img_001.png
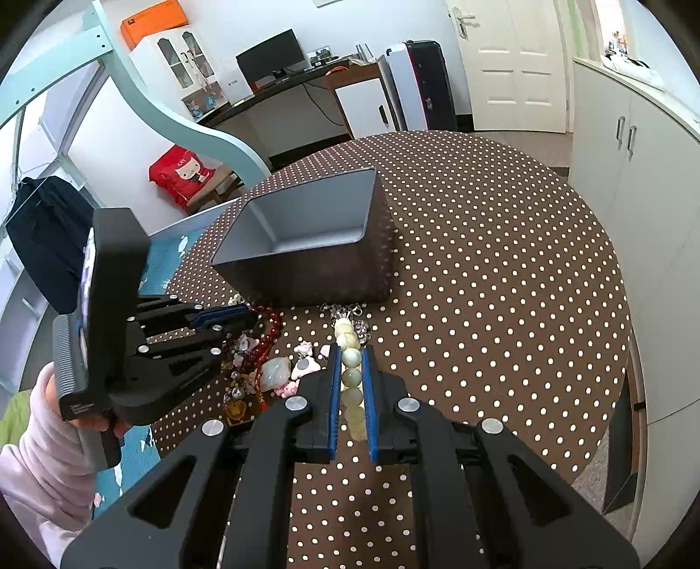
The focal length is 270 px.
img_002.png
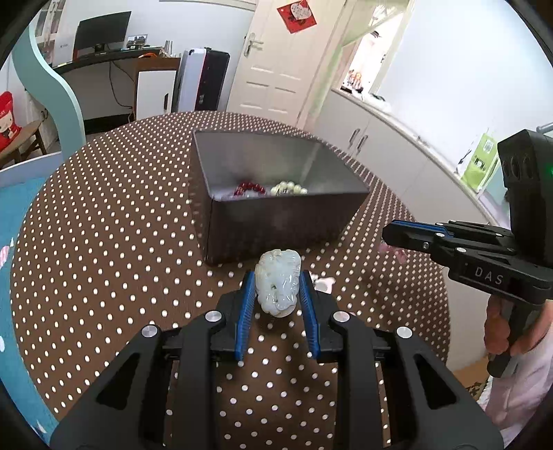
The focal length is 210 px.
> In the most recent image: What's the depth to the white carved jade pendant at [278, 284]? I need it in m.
0.118 meters.
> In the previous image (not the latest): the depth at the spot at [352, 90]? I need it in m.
1.208 meters.
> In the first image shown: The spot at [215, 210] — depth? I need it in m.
0.971 meters.
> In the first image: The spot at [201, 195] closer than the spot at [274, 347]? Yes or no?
No.
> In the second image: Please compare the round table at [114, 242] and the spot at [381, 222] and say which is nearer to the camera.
The round table at [114, 242].
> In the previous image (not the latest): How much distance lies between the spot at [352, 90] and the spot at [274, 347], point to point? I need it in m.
1.501 meters.
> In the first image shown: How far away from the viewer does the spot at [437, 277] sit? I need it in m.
0.210 meters.
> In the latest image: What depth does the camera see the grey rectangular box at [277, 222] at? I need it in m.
0.149 meters.
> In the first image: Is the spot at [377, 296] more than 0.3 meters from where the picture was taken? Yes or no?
No.
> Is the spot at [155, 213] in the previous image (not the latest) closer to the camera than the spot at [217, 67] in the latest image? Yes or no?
No.
